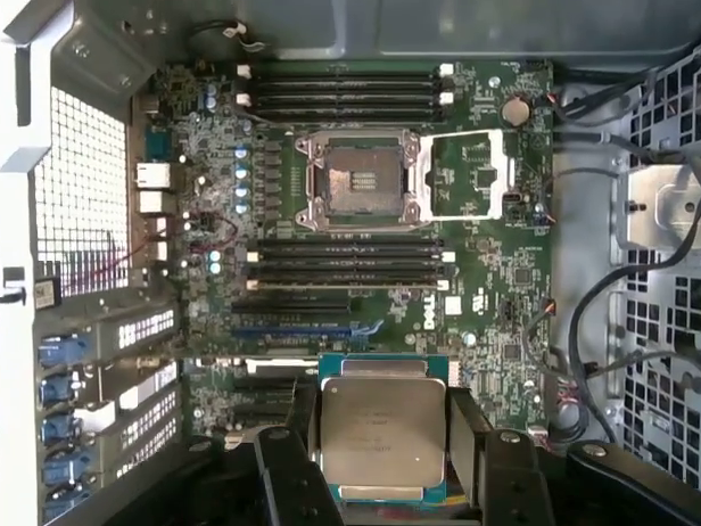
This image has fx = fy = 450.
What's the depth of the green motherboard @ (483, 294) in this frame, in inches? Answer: approximately 13.7 inches
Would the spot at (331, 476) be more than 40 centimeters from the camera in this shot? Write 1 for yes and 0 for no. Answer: 0
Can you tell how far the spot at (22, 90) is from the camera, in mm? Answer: approximately 209 millimeters
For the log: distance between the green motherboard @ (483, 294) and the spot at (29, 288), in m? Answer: approximately 0.288 meters
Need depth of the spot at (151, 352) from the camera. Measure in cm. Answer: approximately 29.5 centimeters
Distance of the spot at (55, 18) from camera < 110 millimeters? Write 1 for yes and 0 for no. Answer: 0
